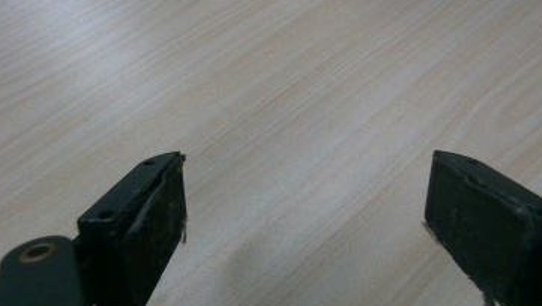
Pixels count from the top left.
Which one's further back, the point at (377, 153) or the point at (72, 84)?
The point at (72, 84).
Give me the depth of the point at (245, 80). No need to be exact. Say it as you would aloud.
Seven inches.
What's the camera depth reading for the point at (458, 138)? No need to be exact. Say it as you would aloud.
Six inches.
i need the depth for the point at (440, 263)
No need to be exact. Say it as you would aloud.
Five inches.
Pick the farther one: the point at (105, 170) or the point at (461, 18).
The point at (461, 18).
